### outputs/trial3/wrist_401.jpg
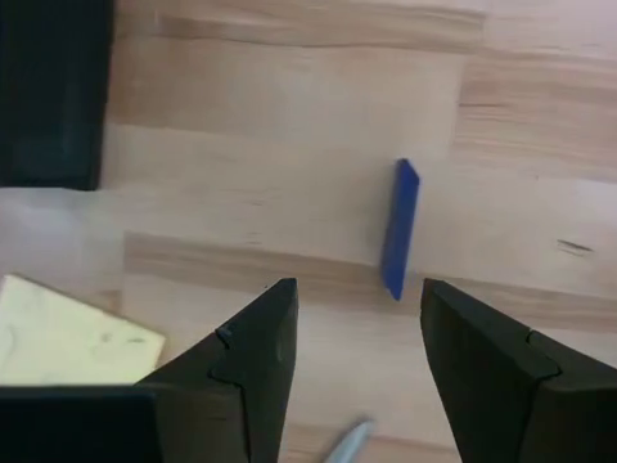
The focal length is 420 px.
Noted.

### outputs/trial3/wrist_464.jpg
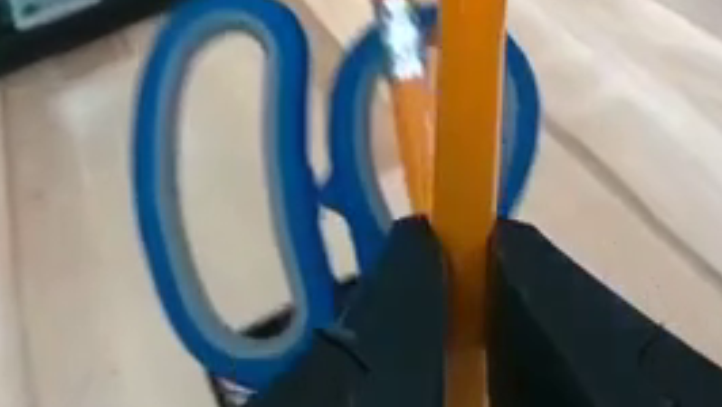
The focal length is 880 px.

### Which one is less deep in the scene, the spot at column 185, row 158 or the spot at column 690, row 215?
spot at column 690, row 215

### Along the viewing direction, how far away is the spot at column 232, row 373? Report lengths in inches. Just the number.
6.3

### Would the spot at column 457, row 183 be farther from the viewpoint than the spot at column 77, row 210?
no

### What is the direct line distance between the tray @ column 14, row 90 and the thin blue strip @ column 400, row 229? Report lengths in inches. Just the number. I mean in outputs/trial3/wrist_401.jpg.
6.6

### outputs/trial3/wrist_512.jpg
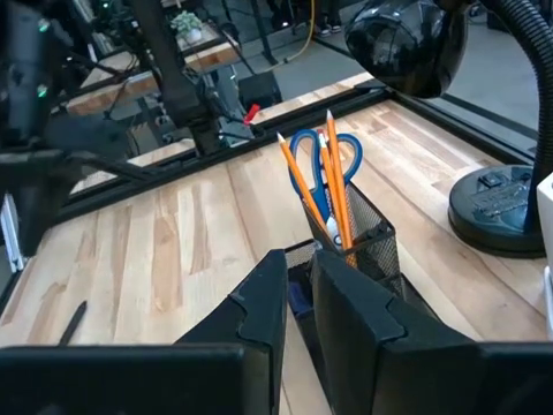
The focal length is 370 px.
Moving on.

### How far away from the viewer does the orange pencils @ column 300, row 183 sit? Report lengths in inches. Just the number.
14.7

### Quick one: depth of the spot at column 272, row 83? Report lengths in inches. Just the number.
81.5

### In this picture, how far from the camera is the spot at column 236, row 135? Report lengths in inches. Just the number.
29.1

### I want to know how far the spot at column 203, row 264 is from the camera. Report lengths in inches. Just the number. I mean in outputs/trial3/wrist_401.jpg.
6.8

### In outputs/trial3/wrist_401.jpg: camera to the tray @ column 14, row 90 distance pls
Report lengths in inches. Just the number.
6.9

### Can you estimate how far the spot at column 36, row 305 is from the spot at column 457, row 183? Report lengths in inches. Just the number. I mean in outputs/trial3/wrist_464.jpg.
10.9

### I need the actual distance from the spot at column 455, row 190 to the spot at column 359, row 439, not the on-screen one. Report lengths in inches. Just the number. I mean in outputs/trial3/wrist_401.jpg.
4.3

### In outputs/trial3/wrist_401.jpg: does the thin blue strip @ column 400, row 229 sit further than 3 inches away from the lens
yes

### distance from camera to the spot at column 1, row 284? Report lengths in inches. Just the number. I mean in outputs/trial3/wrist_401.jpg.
7.5

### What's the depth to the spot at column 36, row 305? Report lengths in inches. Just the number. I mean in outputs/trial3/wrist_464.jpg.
13.3

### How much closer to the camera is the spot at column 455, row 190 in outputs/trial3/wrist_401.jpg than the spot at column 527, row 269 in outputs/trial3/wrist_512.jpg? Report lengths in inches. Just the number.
8.1

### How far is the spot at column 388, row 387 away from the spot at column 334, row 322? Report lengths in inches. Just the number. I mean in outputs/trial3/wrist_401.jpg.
1.4

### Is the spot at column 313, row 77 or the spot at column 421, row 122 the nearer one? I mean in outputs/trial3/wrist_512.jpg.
spot at column 421, row 122

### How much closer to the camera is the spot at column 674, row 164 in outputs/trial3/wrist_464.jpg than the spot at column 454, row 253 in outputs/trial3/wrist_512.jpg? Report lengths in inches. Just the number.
3.4

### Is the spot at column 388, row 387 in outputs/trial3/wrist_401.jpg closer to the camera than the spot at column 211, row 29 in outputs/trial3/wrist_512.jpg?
yes

